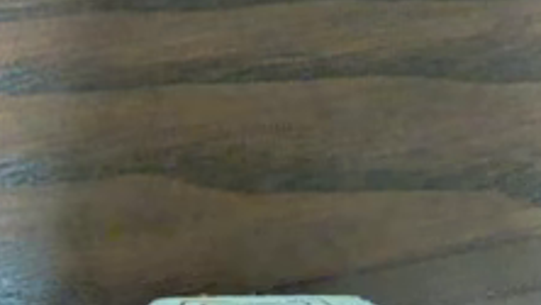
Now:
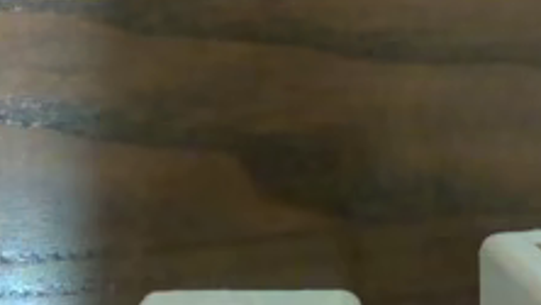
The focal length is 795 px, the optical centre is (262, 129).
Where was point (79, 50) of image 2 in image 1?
out of view
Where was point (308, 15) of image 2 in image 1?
out of view
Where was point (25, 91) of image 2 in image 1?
out of view
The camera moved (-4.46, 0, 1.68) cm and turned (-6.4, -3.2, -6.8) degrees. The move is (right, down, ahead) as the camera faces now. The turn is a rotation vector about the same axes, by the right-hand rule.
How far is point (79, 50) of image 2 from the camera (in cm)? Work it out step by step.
Match in image 1: out of view, so can't triangulate
Depth by eye ~ 10.3 cm
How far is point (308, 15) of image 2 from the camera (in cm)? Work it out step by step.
Match in image 1: out of view, so can't triangulate
Depth by eye ~ 10.3 cm
